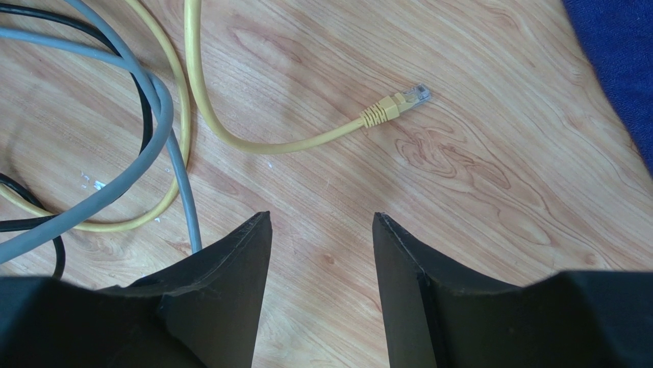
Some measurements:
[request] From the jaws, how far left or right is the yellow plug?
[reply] Right 4.0 cm
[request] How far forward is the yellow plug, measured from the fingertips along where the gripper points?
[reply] ~8.2 cm
